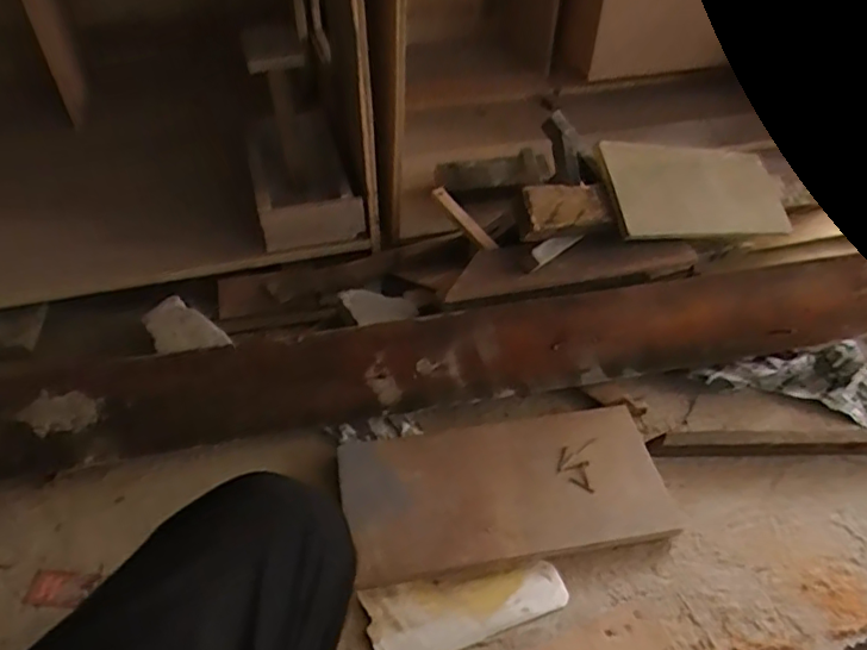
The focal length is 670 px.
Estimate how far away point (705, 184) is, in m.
0.97
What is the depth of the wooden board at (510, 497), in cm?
78.6
